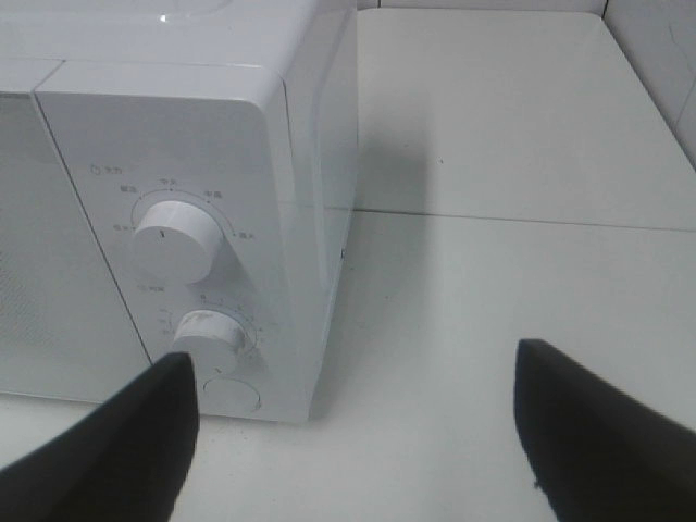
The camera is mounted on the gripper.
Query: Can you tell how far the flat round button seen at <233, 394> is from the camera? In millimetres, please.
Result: 338 mm.
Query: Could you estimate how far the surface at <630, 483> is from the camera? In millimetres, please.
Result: 78 mm.
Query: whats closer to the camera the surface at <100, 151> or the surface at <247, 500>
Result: The surface at <100, 151>.
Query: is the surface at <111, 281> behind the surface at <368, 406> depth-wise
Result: No.
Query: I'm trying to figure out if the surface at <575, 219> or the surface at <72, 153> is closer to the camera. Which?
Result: The surface at <72, 153>.
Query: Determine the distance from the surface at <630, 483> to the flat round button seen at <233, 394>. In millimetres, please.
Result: 289 mm.
